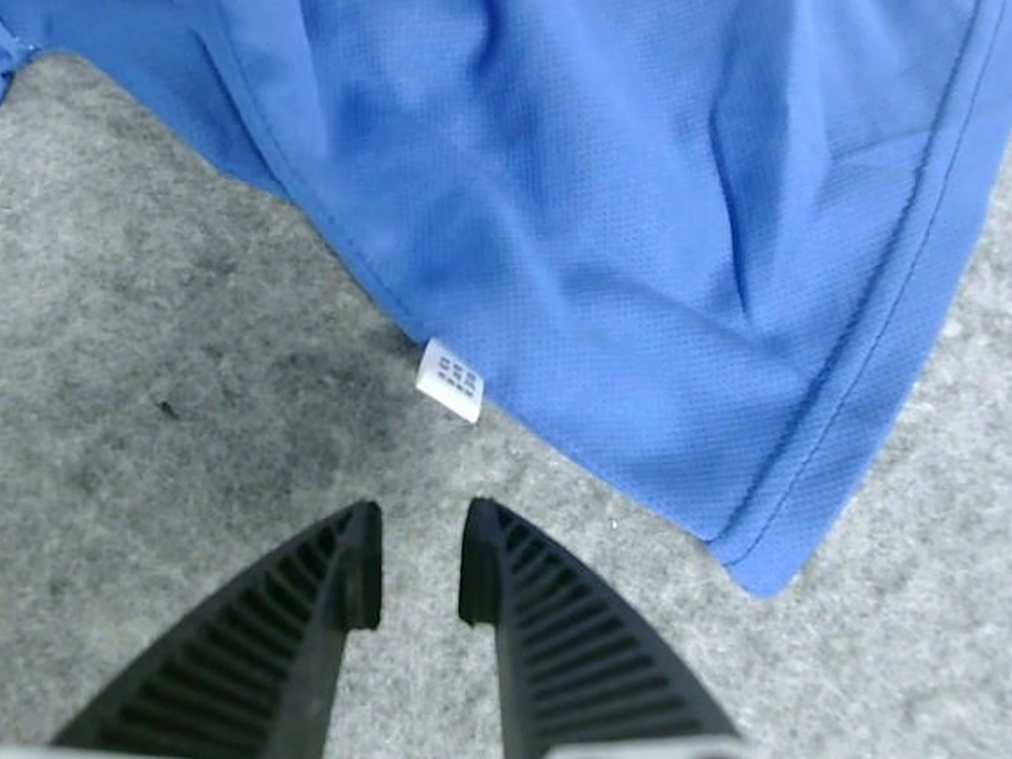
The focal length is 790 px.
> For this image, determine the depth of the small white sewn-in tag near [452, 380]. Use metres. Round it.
0.17 metres
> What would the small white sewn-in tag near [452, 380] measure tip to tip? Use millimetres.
16 millimetres
